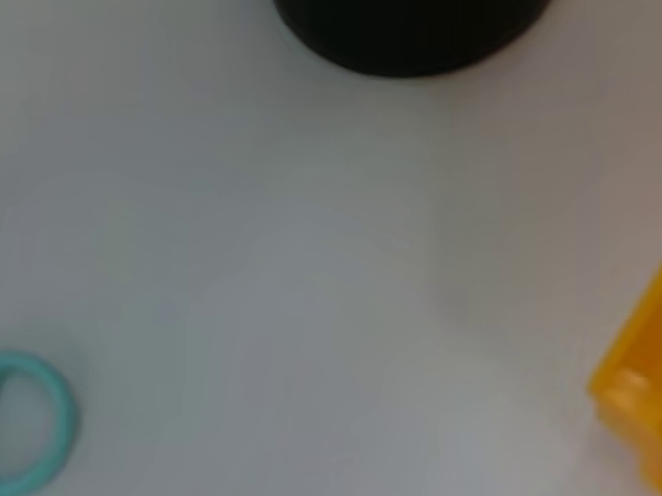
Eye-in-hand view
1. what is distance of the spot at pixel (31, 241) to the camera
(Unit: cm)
27.9 cm.
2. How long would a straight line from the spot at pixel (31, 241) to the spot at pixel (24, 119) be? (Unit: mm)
36 mm.
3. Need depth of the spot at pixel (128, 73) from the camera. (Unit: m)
0.295 m.
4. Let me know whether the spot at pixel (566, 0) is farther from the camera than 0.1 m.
Yes.
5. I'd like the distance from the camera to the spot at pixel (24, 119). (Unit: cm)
29.3 cm.
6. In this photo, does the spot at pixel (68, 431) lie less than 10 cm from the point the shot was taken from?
No.
